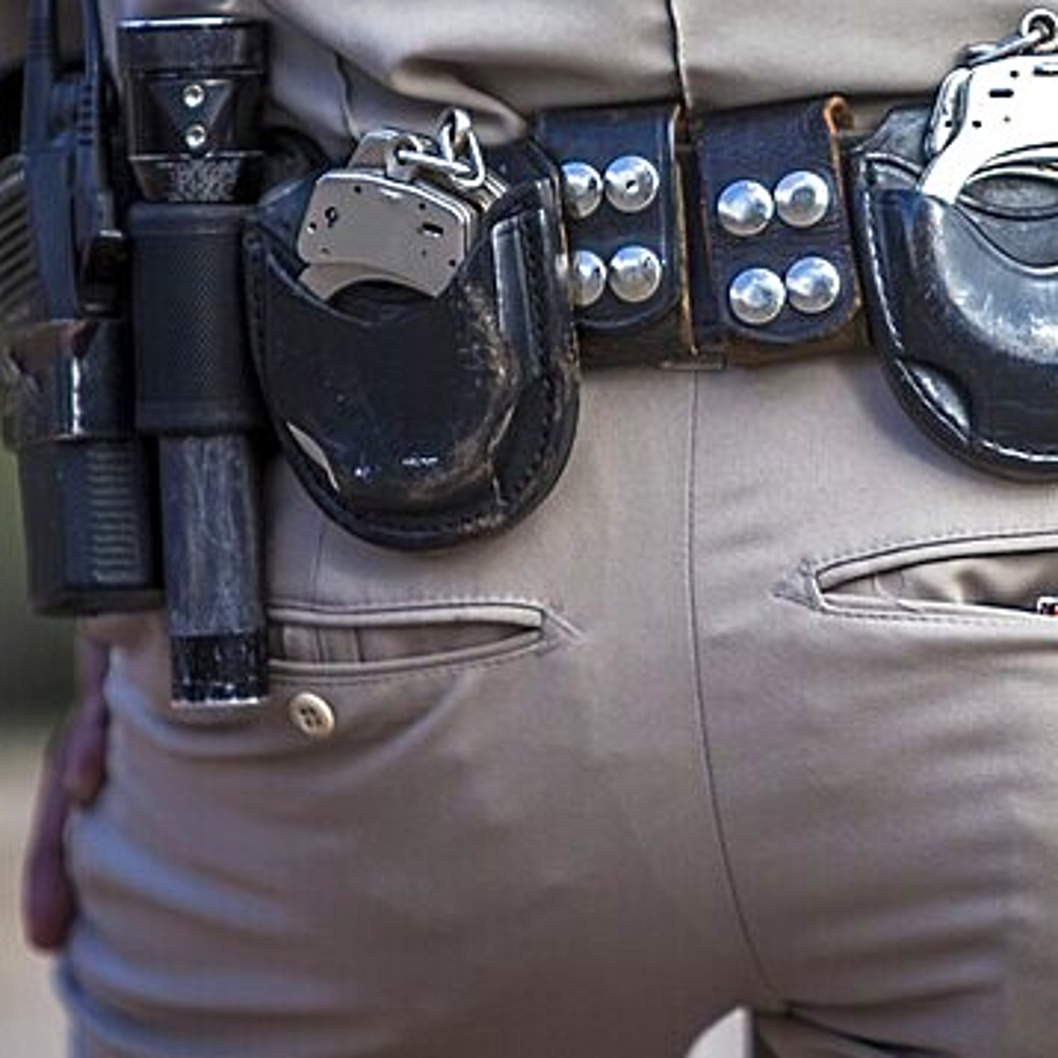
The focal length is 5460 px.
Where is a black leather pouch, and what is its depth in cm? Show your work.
Position in the image: (421, 373)
Endpoints: (323, 509), (554, 169)
Size in the image = √((554 − 323)² + (509 − 169)²) = 411 px
True size ≈ 10.2 cm
Distance = focal length × true size / size in the image = 5460 × 10.2 / 411 = 135.5 cm
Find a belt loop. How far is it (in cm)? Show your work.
Position in the image: (778, 231)
Endpoints: (775, 104), (781, 356)
Size in the image = √((781 − 775)² + (356 − 104)²) = 252 px
True size ≈ 6.3 cm
Distance = focal length × true size / size in the image = 5460 × 6.3 / 252 = 136.5 cm
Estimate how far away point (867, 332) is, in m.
1.37
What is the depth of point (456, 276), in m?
1.35
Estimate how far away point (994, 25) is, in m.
1.38
